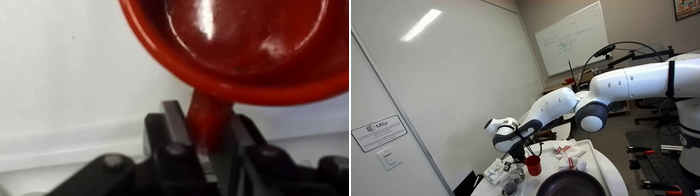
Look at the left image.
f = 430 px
Could you check which is nearer to the camera, the point at (247, 37) or the point at (118, 13)? Reply in plain English. In the comparison between the point at (247, 37) and the point at (118, 13), the closer to the camera is the point at (247, 37).
Compute the depth of the point at (179, 171) in camera coordinates. Reply in plain English. The distance from the camera to the point at (179, 171) is 4.7 inches.
Checking: how far is the point at (250, 41) from my camera right now? Reply in plain English. Seen from the camera, the point at (250, 41) lies at a depth of 7.1 inches.
Estimate how far from the lens the point at (202, 38) is. Reply in plain English. The camera sees the point at (202, 38) at a depth of 7.1 inches.
How far apart are the point at (250, 41) and the point at (179, 171) in real space, point to point? Reply in plain English. Taking depth into account, the point at (250, 41) and the point at (179, 171) are 3.1 inches apart.
How far does the point at (88, 32) lie from the point of view of this shot? Reply in plain English. In camera coordinates, the point at (88, 32) has a depth of 11.2 inches.
Based on this photo, what's the distance between the point at (88, 32) and the point at (202, 38)? Reply in plain English. The real-world distance between the point at (88, 32) and the point at (202, 38) is approximately 4.9 inches.
